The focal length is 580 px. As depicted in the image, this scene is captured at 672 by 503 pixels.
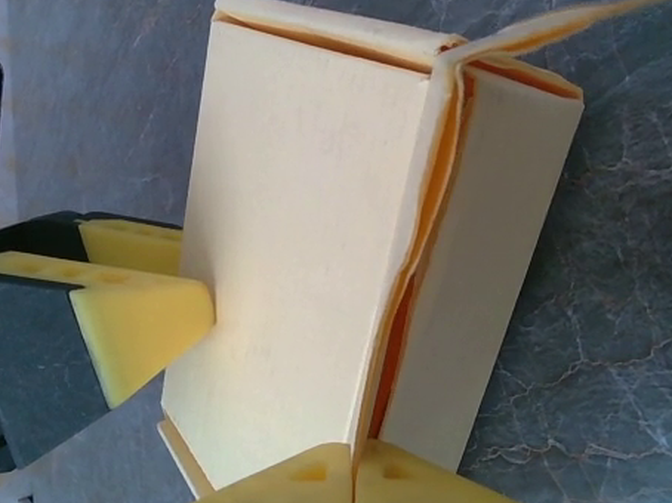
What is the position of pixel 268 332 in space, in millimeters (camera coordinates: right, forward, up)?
(-18, 152, -21)

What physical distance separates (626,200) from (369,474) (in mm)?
82

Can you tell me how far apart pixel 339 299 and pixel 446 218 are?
3.3cm

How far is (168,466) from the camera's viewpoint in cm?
32.3

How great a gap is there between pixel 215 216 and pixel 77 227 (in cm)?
7.5

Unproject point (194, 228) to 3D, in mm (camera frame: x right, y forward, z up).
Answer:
(-45, 186, 7)

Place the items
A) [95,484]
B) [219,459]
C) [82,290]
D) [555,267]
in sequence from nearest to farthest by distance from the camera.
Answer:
1. [555,267]
2. [82,290]
3. [219,459]
4. [95,484]

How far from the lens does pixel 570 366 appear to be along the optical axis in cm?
13.2

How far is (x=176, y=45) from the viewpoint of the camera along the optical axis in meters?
0.292

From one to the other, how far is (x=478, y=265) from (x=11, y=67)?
65.6cm

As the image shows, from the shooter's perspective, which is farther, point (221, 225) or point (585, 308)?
point (221, 225)

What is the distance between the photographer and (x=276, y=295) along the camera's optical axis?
14.8 cm

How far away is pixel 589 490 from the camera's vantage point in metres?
0.129

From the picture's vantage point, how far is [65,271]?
6.58 inches

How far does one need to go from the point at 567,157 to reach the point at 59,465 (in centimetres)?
53.7

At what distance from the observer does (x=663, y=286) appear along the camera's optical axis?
11.5 centimetres

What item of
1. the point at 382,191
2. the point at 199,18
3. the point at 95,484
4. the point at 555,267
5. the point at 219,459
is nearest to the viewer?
the point at 382,191

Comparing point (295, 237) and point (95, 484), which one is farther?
point (95, 484)

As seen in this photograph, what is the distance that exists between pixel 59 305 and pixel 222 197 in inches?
2.04

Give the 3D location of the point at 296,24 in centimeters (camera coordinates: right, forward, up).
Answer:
(-0.9, 13.4, 5.2)

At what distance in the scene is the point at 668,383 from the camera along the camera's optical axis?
115mm

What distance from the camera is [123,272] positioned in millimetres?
172

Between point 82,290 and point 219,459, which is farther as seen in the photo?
point 219,459
